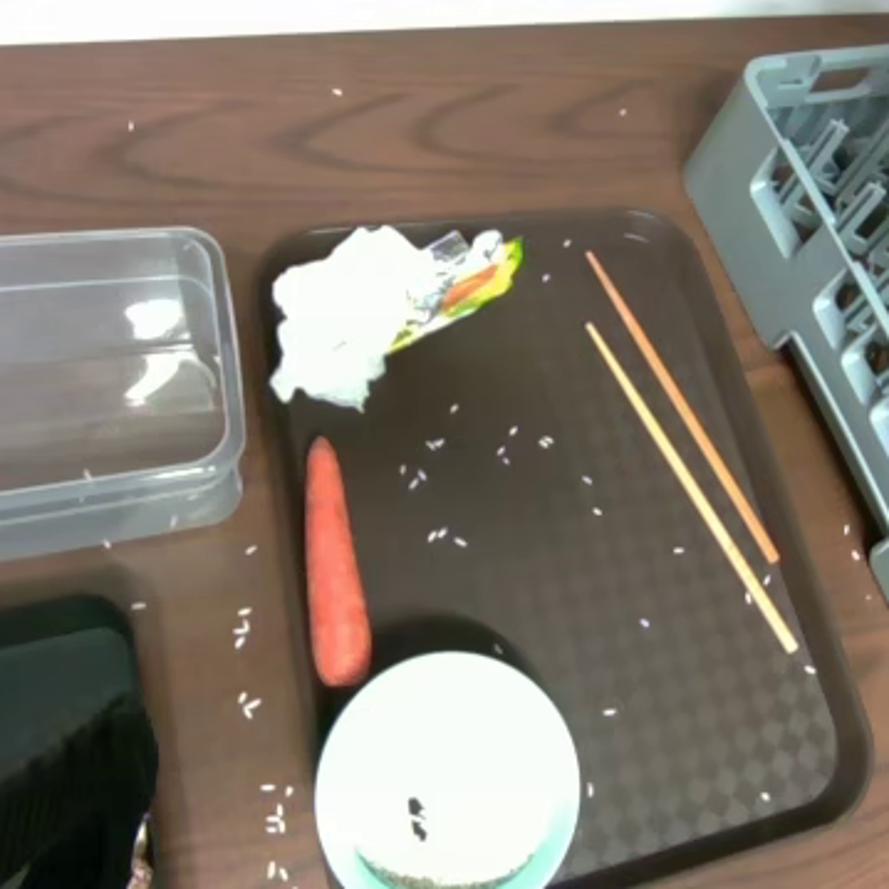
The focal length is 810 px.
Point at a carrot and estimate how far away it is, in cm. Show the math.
Pixel: (340, 620)
Endpoints: (323, 439), (345, 685)
Size in the image = √((345 − 323)² + (685 − 439)²) = 247 px
True size ≈ 13.4 cm
Depth = focal length × true size ÷ size in the image = 810 × 13.4 ÷ 247 = 43.9 cm
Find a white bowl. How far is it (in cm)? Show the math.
Pixel: (449, 758)
Endpoints: (318, 771), (578, 771)
Size in the image = 578 − 318 = 260 px
True size ≈ 11.9 cm
Depth = focal length × true size ÷ size in the image = 810 × 11.9 ÷ 260 = 37.1 cm
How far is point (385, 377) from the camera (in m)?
0.487
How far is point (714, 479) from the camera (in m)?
0.507
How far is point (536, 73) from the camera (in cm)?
61.8
